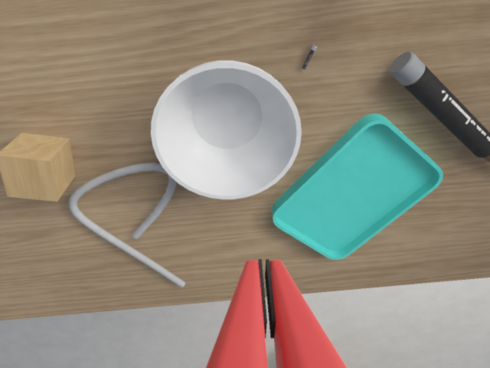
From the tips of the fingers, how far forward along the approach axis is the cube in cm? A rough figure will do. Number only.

12

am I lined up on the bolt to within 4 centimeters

no

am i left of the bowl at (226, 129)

no

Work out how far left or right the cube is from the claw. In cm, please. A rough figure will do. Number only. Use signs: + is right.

-15

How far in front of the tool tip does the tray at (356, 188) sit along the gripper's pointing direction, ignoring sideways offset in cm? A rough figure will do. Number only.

15

